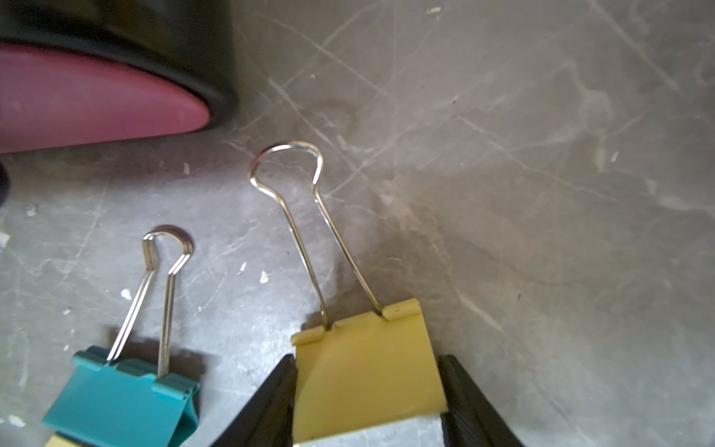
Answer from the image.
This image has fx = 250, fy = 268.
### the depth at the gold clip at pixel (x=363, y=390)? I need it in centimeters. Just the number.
8.0

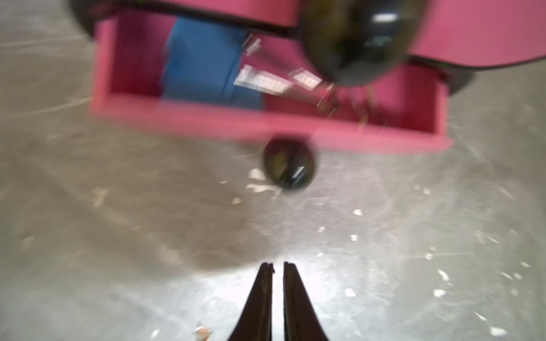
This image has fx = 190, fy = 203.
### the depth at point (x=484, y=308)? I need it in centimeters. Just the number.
16.6

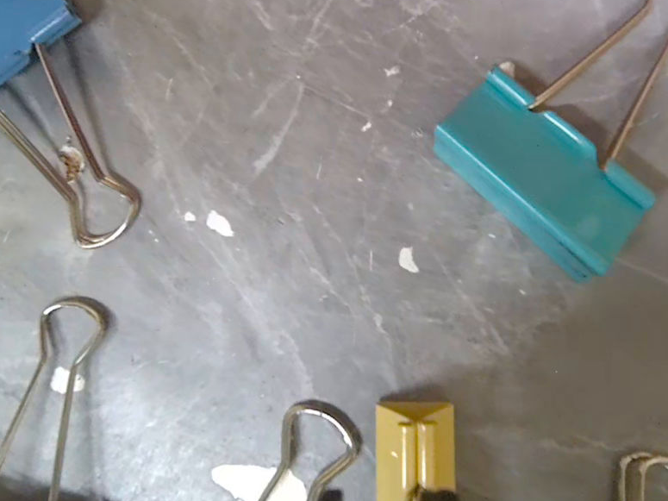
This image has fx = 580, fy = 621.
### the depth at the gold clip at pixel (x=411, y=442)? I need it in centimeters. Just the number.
14.6

